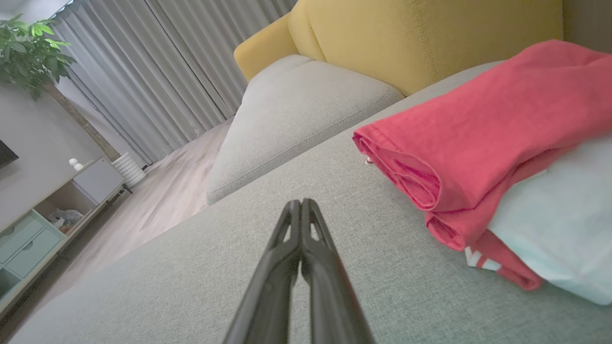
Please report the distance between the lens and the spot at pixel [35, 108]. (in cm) 259.1 cm
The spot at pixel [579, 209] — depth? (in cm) 14.1 cm
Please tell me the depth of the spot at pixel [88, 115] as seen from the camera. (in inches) 126.4 in
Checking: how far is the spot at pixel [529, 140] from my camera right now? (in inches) 6.0 in
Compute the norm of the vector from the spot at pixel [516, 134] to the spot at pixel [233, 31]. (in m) 3.680 m
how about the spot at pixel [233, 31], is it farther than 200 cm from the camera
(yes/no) Yes
